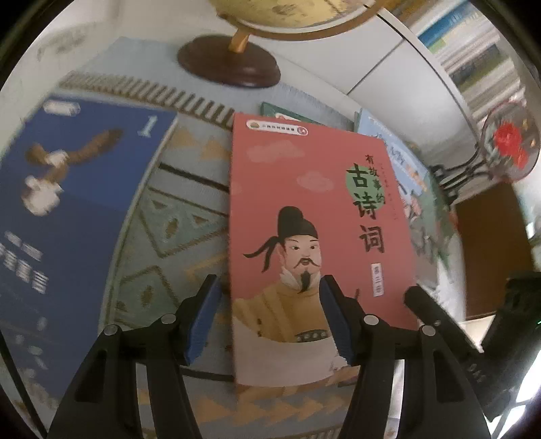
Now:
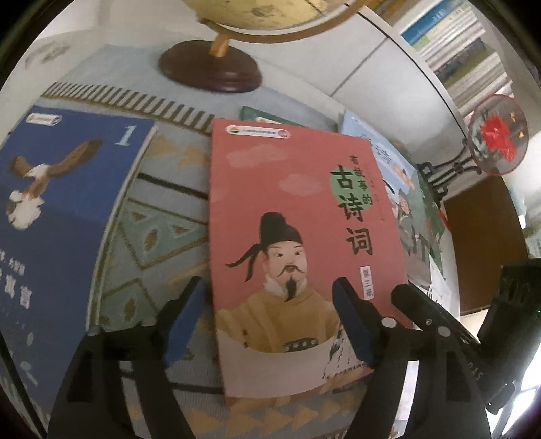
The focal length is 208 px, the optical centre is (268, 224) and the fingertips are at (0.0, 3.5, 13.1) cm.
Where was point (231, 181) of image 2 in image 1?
[251, 175]
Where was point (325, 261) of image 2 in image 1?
[338, 256]
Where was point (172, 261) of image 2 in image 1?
[191, 250]
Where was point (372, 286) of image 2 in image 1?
[381, 283]
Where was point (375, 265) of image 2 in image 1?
[385, 263]
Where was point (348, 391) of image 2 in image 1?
[351, 385]
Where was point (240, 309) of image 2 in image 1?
[256, 299]
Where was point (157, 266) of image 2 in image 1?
[176, 254]
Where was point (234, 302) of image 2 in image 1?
[251, 292]
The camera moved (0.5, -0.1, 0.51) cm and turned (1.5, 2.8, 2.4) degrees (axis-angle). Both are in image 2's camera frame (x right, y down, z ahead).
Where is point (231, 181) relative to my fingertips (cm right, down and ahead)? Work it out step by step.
In image 1: (251, 175)
Lens distortion: small
Without the rotation = (251, 175) rotated by (-1.5, -2.8, -2.4) degrees = (239, 181)
Parallax in x = 239 - 231 = 8 px, too small to triangulate
Depth by eye ≈ 14.4 cm
Right of the camera = (x - centre x) * depth / focal length = (231 - 268) * 14.4 / 208 = -2.6 cm
Down from the camera = (y - centre y) * depth / focal length = (181 - 224) * 14.4 / 208 = -3.0 cm
From the fingertips = (right, down, depth) - fingertips = (-2.6, -3.0, 14.4) - (0.0, 3.5, 13.1) = (-2.6, -6.5, 1.3) cm
Between the fingers? no
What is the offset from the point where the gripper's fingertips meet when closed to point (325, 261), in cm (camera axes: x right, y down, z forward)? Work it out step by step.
In image 1: (338, 256)
Lens distortion: small
Without the rotation = (338, 256) rotated by (-1.5, -2.8, -2.4) degrees = (328, 258)
Parallax in x = 328 - 325 = 3 px, too small to triangulate
Depth by eye ≈ 14.2 cm
Right of the camera ≈ 4.1 cm
Down from the camera ≈ 2.6 cm
From the fingertips = (right, down, depth) - fingertips = (4.1, 2.6, 14.2) - (0.0, 3.5, 13.1) = (4.1, -0.9, 1.1) cm
Between the fingers? maybe
